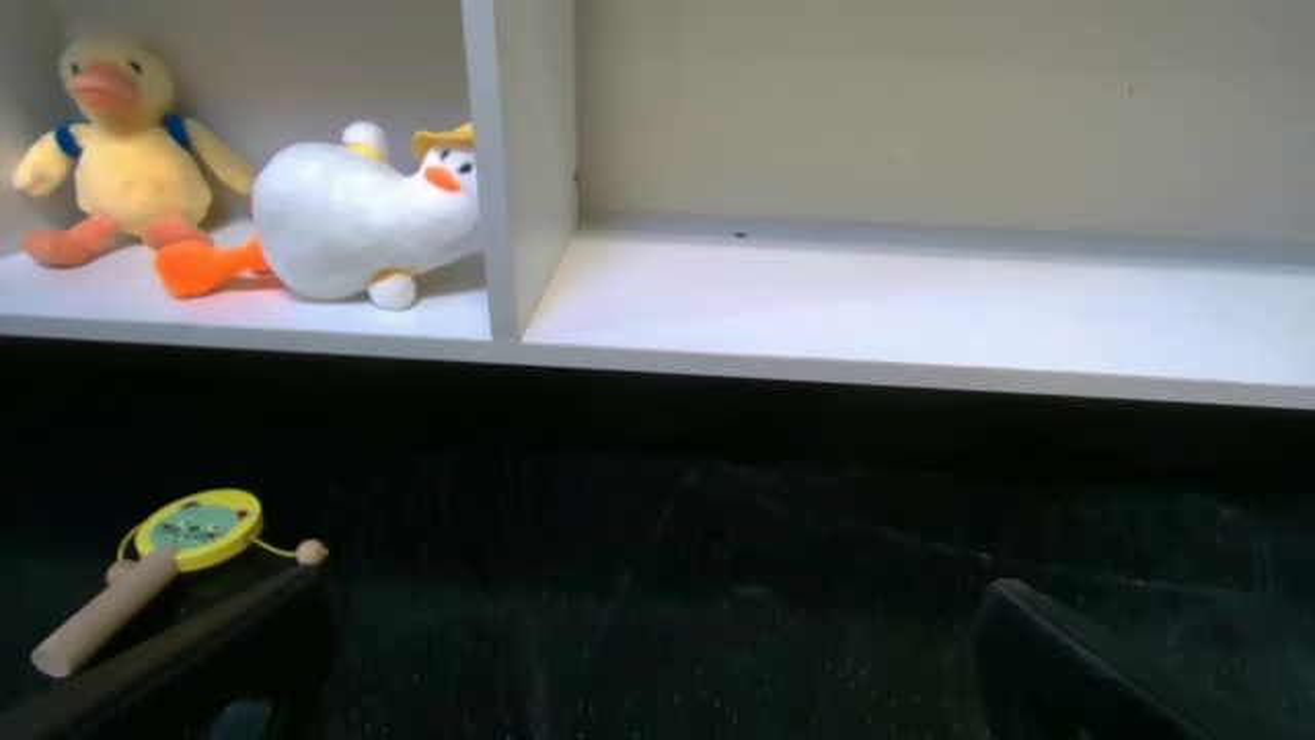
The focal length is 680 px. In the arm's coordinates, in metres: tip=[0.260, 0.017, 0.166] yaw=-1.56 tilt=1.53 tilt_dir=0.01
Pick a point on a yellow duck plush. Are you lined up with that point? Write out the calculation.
Yellow duck plush: pixel (134, 146)
Going straight down, the gripper lands: below the picture
Error right in the picture ≈ -0.304 m
Error up in the picture ≈ 0.318 m
Picture right, in the arm's axes = (cos(yaw), sin(yaw)) = (cos(-1.56), sin(-1.56)) = (0.011, -1.000)
Picture up, in the arm's axes = (-sin(yaw), cos(yaw)) = (1.000, 0.011)
Move = error right * picture right + error up * picture up = -0.304 * (0.011, -1.000) + 0.318 * (1.000, 0.011) = (0.315, 0.307) m
Goal = tip + move = (0.260, 0.017) + (0.315, 0.307) = (0.575, 0.324) m
Length of the move = sqrt(0.315^2 + 0.307^2) = 0.440 m
Lined up (within 0.02 m)? 0.440 >= 0.02, so no
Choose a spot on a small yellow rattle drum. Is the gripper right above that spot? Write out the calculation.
Small yellow rattle drum: pixel (198, 533)
Going straight down, the gripper lands: below the picture
Error right in the picture ≈ -0.210 m
Error up in the picture ≈ 0.150 m
Picture right, in the arm's axes = (cos(yaw), sin(yaw)) = (cos(-1.56), sin(-1.56)) = (0.011, -1.000)
Picture up, in the arm's axes = (-sin(yaw), cos(yaw)) = (1.000, 0.011)
Move = error right * picture right + error up * picture up = -0.210 * (0.011, -1.000) + 0.150 * (1.000, 0.011) = (0.148, 0.212) m
Goal = tip + move = (0.260, 0.017) + (0.148, 0.212) = (0.408, 0.229) m
Length of the move = sqrt(0.148^2 + 0.212^2) = 0.259 m
Lined up (within 0.02 m)? 0.259 >= 0.02, so no
